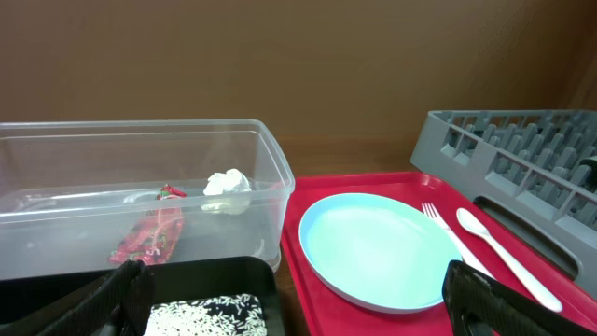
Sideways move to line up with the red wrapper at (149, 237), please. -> My estimate is 12.4 cm left.
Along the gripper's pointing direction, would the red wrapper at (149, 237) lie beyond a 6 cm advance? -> Yes.
